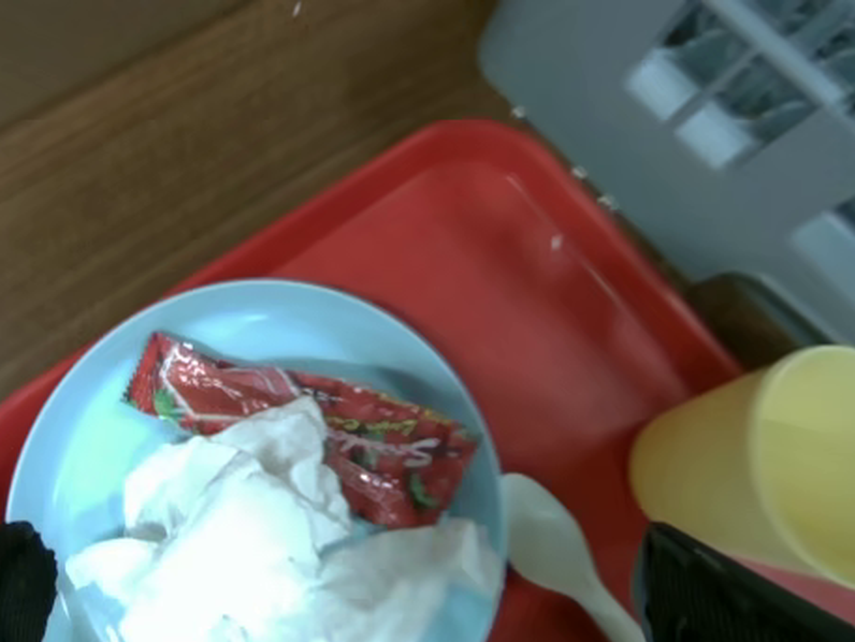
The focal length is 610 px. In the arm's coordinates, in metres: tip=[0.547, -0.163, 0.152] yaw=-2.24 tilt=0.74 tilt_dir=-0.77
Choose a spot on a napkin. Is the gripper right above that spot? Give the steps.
Napkin: pixel (249, 586)
Where the gripper would land: (306, 531)
Offset right in the picture ≈ -0.019 m
Offset up in the picture ≈ -0.019 m
Picture right, in the arm's axes = (cos(yaw), sin(yaw)) = (cos(-2.24), sin(-2.24)) = (-0.620, -0.784)
Picture up, in the arm's axes = (-sin(yaw), cos(yaw)) = (0.784, -0.620)
Move = offset right × picture right + offset up × picture up = -0.019 × (-0.620, -0.784) + (-0.019) × (0.784, -0.620) = (-0.003, 0.027) m
New position = tip + move = (0.547, -0.163) + (-0.003, 0.027) = (0.544, -0.136) m
Length of the move = √((-0.003)² + 0.027²) = 0.027 m
Lined up (within 0.02 m)? 0.027 ≥ 0.02, so no
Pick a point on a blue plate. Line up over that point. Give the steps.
Blue plate: pixel (290, 324)
Where the gripper would land: (306, 531)
Offset right in the picture ≈ -0.008 m
Offset up in the picture ≈ 0.086 m
Picture right, in the arm's axes = (cos(yaw), sin(yaw)) = (cos(-2.24), sin(-2.24)) = (-0.620, -0.784)
Picture up, in the arm's axes = (-sin(yaw), cos(yaw)) = (0.784, -0.620)
Move = offset right × picture right + offset up × picture up = -0.008 × (-0.620, -0.784) + 0.086 × (0.784, -0.620) = (0.072, -0.047) m
New position = tip + move = (0.547, -0.163) + (0.072, -0.047) = (0.619, -0.210) m
Length of the move = √(0.072² + (-0.047)²) = 0.086 m
Already lined up (within 0.02 m)? 0.086 ≥ 0.02, so no
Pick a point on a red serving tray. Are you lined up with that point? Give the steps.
Red serving tray: pixel (461, 233)
Where the gripper would land: (306, 531)
Offset right in the picture ≈ 0.071 m
Offset up in the picture ≈ 0.135 m
Picture right, in the arm's axes = (cos(yaw), sin(yaw)) = (cos(-2.24), sin(-2.24)) = (-0.620, -0.784)
Picture up, in the arm's axes = (-sin(yaw), cos(yaw)) = (0.784, -0.620)
Move = offset right × picture right + offset up × picture up = 0.071 × (-0.620, -0.784) + 0.135 × (0.784, -0.620) = (0.062, -0.139) m
New position = tip + move = (0.547, -0.163) + (0.062, -0.139) = (0.609, -0.302) m
Length of the move = √(0.062² + (-0.139)²) = 0.152 m
Lined up (within 0.02 m)? 0.152 ≥ 0.02, so no
